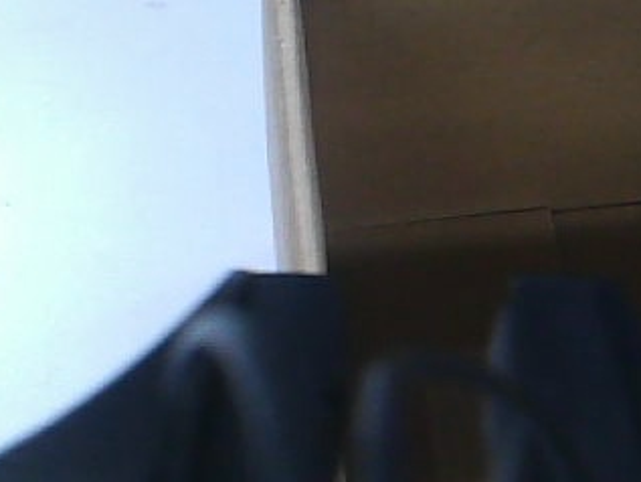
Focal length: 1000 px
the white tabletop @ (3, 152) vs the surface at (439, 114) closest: The surface at (439, 114)
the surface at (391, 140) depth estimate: 39.6 centimeters
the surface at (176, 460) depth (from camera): 8.0 centimeters
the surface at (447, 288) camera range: 45.6 centimeters
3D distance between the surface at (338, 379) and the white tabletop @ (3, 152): 44.6 centimeters
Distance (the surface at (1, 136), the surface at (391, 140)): 22.6 centimeters
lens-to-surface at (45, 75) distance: 53.5 centimeters
